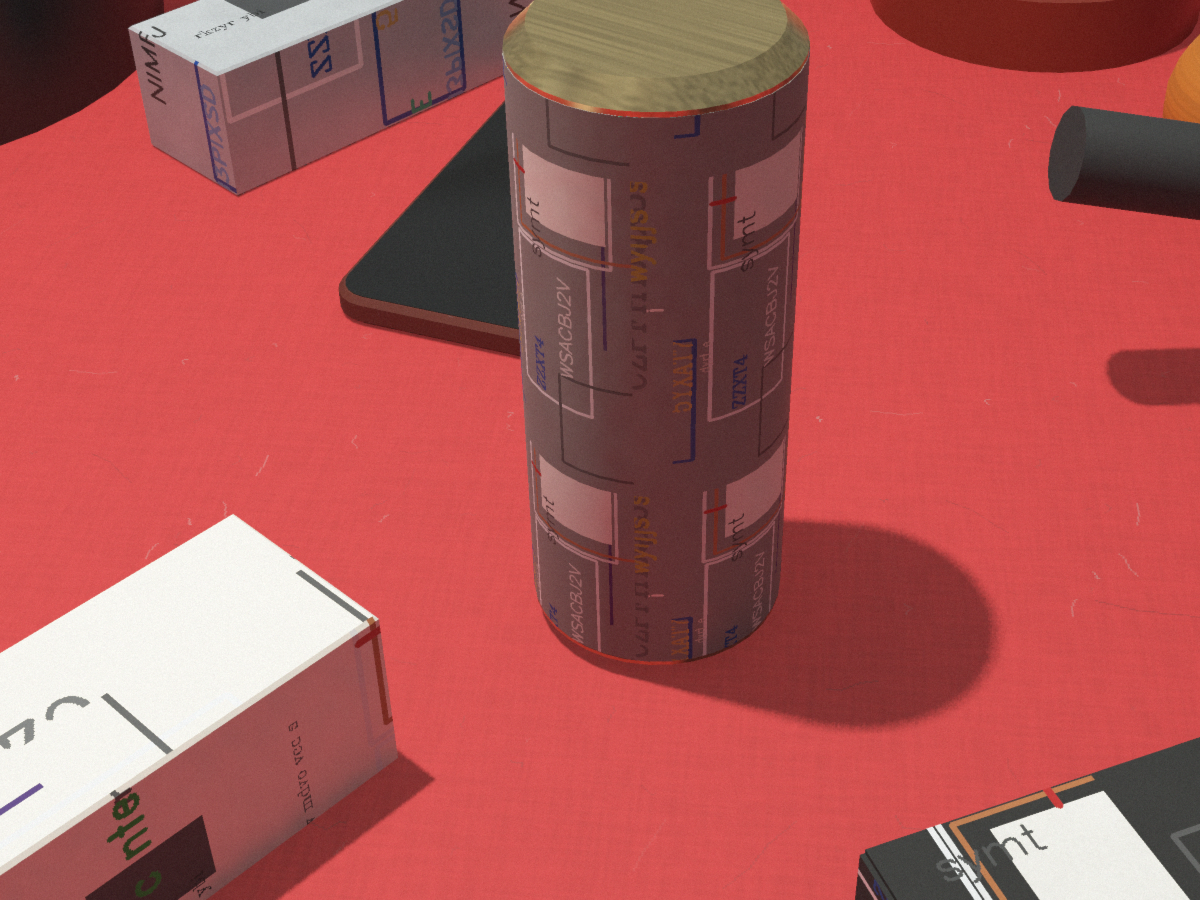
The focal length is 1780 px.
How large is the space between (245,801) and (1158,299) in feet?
0.92

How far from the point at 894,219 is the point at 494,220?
114 mm

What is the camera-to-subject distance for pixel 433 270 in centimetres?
47.6

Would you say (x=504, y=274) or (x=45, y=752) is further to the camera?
(x=504, y=274)

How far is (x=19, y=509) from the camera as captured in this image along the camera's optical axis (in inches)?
16.31

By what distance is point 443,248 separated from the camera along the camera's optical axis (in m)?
0.48

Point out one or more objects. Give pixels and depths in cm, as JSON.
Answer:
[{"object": "can", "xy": [656, 311], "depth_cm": 31.0}]

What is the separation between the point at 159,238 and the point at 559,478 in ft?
0.69

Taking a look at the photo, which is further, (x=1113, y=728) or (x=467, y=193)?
(x=467, y=193)

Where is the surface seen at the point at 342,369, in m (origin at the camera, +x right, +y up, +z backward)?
(-0.066, 0.021, -0.455)

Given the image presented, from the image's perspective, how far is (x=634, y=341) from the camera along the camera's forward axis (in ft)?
1.03

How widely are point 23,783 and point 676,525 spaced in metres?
0.13

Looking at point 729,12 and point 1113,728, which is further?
point 1113,728

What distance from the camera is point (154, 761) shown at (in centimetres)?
30.0

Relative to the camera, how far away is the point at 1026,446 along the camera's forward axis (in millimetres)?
424

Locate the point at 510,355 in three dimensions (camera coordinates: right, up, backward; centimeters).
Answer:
(-2.3, 2.4, -45.8)

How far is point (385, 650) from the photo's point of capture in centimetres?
37.5

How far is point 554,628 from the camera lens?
379 mm
